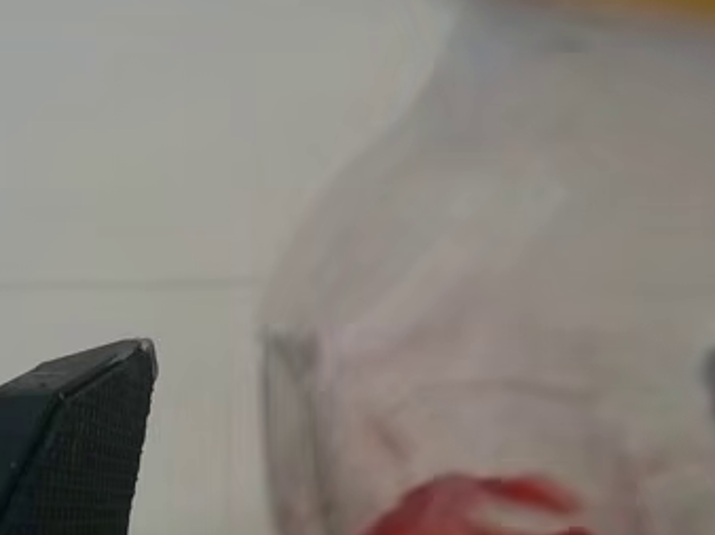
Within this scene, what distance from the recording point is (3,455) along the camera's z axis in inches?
2.66

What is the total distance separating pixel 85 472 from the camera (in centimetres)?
7.8

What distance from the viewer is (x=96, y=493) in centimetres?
8.0

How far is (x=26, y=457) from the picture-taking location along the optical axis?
68 millimetres

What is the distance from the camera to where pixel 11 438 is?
0.07m

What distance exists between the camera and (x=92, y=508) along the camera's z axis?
79 millimetres
